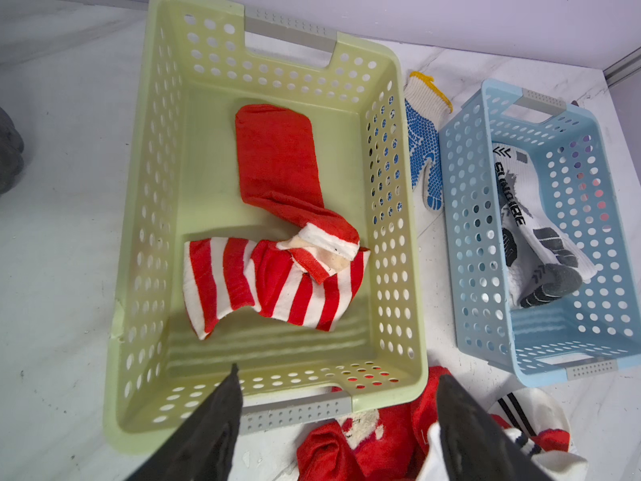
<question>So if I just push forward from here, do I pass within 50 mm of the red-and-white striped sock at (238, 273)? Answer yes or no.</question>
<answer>No.</answer>
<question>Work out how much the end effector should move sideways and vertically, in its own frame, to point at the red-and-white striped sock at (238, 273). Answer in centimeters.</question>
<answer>8.3 cm to the left / 3.2 cm down.</answer>
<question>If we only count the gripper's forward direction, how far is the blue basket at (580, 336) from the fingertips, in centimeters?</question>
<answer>Approx. 20.6 cm.</answer>
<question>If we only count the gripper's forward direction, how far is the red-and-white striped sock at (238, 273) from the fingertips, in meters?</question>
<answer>Approx. 0.116 m.</answer>
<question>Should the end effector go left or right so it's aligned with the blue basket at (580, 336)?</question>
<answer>Right.</answer>
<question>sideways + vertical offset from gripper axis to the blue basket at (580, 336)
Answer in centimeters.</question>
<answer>32.1 cm to the right / 18.9 cm down.</answer>
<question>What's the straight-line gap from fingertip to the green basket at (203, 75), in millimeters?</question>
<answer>Approx. 298 mm.</answer>
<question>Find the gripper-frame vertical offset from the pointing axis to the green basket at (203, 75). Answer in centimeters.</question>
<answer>10.0 cm up.</answer>
